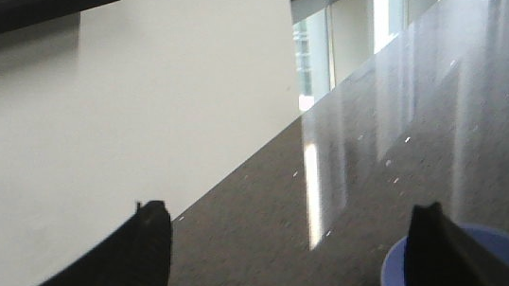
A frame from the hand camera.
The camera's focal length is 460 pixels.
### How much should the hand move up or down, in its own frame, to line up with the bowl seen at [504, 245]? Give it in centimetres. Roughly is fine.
down 21

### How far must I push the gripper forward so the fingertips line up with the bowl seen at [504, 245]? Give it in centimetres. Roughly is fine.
27

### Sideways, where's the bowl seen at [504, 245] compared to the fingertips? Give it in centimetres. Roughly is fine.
right 20

